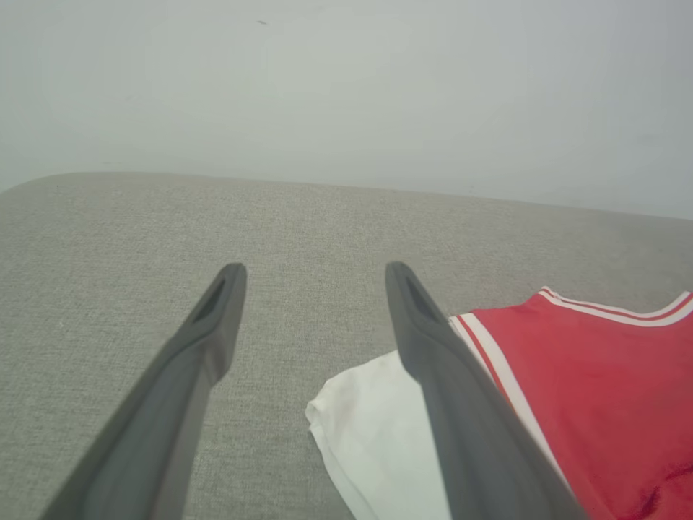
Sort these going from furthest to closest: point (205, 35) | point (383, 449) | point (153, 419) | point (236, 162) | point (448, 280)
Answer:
point (236, 162)
point (205, 35)
point (448, 280)
point (383, 449)
point (153, 419)

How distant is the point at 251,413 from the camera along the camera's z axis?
0.187m

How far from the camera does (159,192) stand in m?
0.373

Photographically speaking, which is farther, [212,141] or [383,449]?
[212,141]

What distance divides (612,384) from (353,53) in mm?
483

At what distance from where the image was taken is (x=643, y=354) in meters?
0.241

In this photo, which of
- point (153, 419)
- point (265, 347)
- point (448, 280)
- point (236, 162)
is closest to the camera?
point (153, 419)

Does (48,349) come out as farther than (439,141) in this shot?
No

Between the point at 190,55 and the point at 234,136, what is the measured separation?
0.125 m

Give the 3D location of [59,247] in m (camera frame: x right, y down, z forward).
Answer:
(-0.239, -0.010, 0.274)

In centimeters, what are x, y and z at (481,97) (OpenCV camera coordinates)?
(20.4, -24.8, 53.6)

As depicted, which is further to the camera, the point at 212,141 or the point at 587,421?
the point at 212,141

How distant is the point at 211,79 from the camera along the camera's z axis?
19.50 inches

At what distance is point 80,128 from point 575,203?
0.861 metres

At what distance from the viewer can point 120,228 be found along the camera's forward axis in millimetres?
302

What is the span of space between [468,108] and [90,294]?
0.546m

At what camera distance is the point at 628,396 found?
0.693ft

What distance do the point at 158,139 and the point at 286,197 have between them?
301mm

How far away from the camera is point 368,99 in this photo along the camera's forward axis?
0.526m

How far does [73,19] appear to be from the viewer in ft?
1.434

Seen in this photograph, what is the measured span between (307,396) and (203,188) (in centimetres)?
29.2

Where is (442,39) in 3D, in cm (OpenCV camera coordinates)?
(13.5, -31.0, 48.6)

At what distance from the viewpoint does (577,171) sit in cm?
61.9
